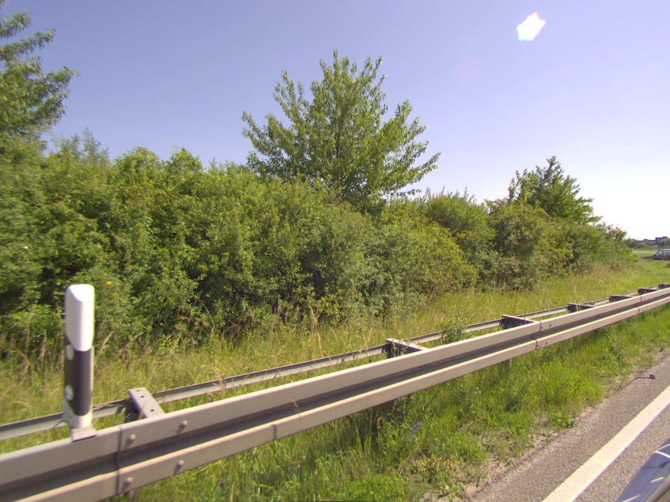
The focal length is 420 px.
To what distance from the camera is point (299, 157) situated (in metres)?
10.5

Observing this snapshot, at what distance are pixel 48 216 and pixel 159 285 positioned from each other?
159 cm

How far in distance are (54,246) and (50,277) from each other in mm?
705

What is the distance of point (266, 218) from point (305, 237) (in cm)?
82

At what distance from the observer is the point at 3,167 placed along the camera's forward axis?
507 cm

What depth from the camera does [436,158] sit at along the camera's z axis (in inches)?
453

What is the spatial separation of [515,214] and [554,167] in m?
13.7

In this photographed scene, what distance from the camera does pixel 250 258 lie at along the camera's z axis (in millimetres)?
5965

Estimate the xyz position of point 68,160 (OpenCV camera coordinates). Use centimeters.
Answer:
(-393, -129, 612)

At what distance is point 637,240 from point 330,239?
2351cm

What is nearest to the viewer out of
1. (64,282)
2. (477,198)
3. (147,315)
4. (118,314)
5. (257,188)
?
(118,314)

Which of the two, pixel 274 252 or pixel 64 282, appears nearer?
pixel 64 282

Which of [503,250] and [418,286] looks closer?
[418,286]

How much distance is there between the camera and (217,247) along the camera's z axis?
6205mm

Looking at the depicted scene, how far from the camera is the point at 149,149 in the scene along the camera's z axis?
7547 millimetres

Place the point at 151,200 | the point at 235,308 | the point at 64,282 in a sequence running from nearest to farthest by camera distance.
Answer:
the point at 64,282 < the point at 235,308 < the point at 151,200

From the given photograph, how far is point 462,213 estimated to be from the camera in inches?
518

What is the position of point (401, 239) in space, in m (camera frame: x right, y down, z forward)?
(1.50, -0.25, 9.36)

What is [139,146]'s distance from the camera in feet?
24.0

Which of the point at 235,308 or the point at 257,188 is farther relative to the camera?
the point at 257,188

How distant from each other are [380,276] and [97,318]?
493 cm

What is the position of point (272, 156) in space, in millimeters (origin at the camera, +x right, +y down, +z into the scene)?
(-1688, -2459, 11198)

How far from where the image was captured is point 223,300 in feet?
20.3
